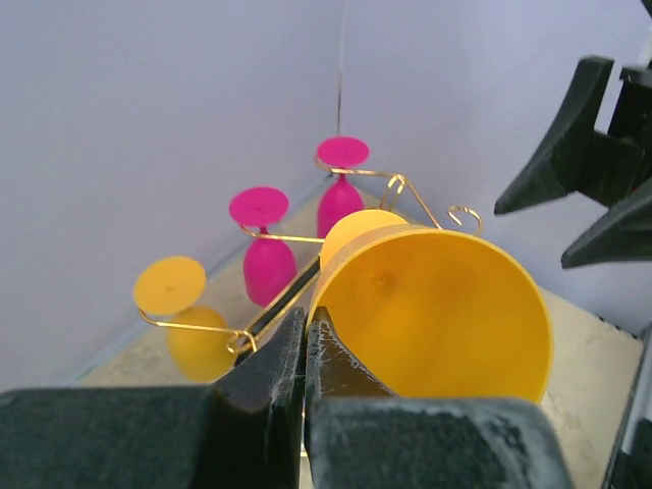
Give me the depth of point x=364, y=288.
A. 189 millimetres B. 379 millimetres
A
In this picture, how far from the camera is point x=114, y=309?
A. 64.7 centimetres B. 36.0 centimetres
A
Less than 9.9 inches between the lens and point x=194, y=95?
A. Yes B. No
B
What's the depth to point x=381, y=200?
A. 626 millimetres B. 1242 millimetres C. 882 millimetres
C
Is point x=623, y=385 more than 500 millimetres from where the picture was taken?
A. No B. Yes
B
